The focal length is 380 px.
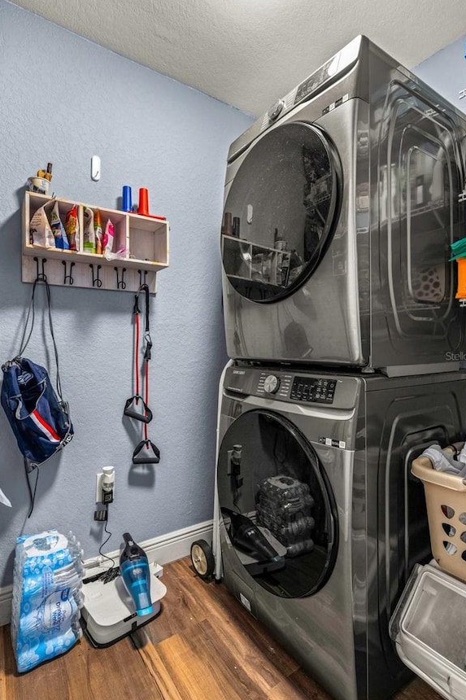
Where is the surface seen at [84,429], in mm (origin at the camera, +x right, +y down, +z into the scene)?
(-668, 357, 1700)

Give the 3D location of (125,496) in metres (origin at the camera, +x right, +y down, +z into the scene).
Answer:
(-0.52, 0.71, 1.82)

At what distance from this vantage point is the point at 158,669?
51.6 inches

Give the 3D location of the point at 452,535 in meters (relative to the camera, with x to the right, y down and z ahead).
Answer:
(0.64, 0.54, 1.10)

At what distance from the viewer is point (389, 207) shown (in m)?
1.19

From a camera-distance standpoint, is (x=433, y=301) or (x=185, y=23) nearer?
(x=433, y=301)

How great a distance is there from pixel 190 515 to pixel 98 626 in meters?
0.70

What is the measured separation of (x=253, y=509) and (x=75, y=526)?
2.75 feet

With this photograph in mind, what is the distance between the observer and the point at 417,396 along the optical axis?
1.26 metres

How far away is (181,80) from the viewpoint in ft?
6.39

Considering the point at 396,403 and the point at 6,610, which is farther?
the point at 6,610

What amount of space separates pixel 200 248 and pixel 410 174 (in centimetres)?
109

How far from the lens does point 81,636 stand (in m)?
1.45

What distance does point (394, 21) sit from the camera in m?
1.59

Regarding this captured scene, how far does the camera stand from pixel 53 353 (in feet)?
5.34

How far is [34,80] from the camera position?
5.18ft

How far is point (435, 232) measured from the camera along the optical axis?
4.44 feet

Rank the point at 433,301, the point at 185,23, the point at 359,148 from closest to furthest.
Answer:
1. the point at 359,148
2. the point at 433,301
3. the point at 185,23

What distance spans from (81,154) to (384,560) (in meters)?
1.95

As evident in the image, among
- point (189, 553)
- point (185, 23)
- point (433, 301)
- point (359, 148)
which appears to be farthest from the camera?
point (189, 553)

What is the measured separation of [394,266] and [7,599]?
1.92 meters

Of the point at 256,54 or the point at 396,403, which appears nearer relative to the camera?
the point at 396,403

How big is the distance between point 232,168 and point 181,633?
6.41ft
